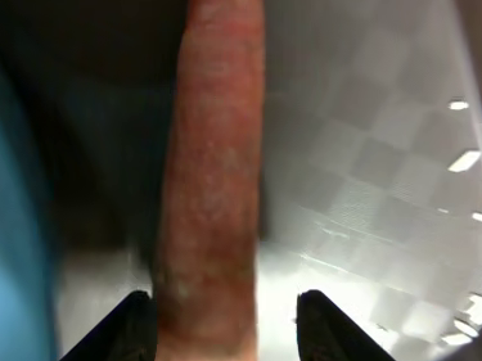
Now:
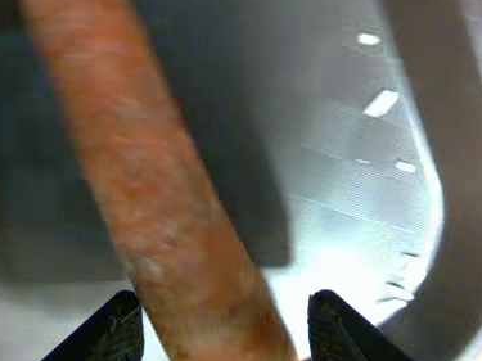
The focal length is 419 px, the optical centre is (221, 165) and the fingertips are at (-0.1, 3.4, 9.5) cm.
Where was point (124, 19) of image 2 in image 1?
[253, 85]
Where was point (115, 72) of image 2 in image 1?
[227, 125]
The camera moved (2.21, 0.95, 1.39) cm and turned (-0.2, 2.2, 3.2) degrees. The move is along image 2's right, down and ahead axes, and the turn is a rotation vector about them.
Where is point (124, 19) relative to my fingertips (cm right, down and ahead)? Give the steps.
Same point in image 1: (253, 85)
Lens distortion: small
Without the rotation = (253, 85) rotated by (0.2, -2.2, -3.2) degrees = (232, 82)
Disparity in x = 232 − 124 = 108 px
Pixels from centre = 232 − 221 = 11 px
Depth = (focal length × move right − pixels from centre × move ahead) ÷ disparity = (419 × 2.21 − 11 × 1.39) ÷ 108 = (925.99 − 15.29) ÷ 108 = 910.7 ÷ 108 = 8.4 cm
Right of the camera = (x − centre x) × depth ÷ focal length = (124 − 221) × 8.4 ÷ 419 = -1.9 cm
Down from the camera = (y − centre y) × depth ÷ focal length = (19 − 165) × 8.4 ÷ 419 = -2.9 cm
From the fingertips = (right, down, depth) − fingertips = (-1.9, -2.9, 8.4) − (-0.1, 3.4, 9.5) = (-1.8, -6.3, -1.1) cm
Would closing now pinch that exact spot? no
